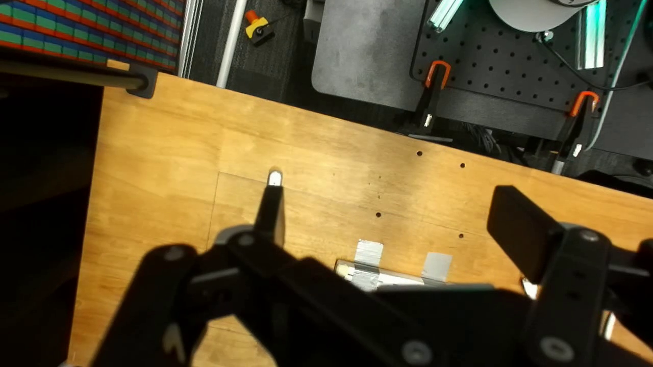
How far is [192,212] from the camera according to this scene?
26.77 inches

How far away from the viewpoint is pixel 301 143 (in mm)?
661

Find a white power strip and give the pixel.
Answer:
(401, 279)

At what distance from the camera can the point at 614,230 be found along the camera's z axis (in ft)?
2.227

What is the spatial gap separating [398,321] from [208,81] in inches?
58.46

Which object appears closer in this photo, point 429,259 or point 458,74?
point 458,74

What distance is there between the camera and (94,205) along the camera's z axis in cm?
67.6

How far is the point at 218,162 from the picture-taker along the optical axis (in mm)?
666

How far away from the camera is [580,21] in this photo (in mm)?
527

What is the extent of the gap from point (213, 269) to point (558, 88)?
0.604 m

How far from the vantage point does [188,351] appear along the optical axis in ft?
0.289

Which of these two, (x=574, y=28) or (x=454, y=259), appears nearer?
(x=574, y=28)

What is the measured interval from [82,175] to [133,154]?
9.2cm

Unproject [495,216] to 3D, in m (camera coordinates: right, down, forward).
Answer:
(0.068, 0.013, 0.153)

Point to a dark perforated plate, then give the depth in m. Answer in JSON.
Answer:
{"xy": [504, 66], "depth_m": 0.550}

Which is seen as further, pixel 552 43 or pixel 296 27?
pixel 296 27

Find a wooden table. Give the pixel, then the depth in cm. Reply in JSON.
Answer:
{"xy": [163, 142], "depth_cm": 65.9}

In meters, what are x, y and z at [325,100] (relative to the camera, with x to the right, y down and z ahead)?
(-0.010, -0.325, 1.423)

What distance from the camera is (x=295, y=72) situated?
141.6cm

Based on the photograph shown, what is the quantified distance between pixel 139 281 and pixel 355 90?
51.6 centimetres
